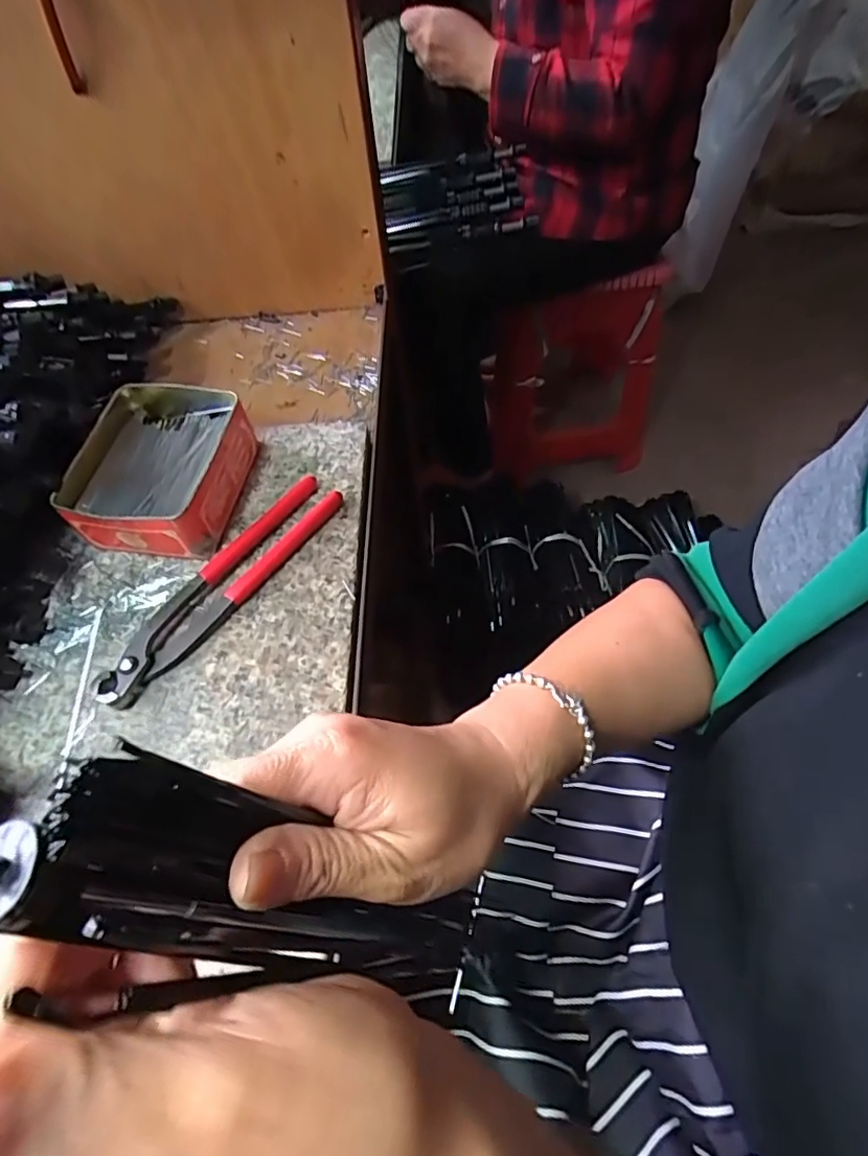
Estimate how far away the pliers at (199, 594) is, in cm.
38.6
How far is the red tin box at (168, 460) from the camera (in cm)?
41.6
